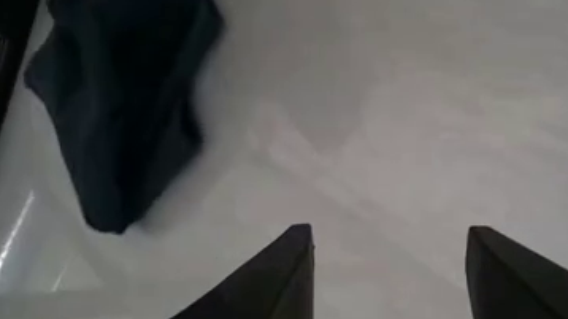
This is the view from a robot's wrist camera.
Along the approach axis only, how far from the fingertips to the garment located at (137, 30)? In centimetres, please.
25.7

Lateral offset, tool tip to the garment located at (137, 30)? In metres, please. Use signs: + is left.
+0.150

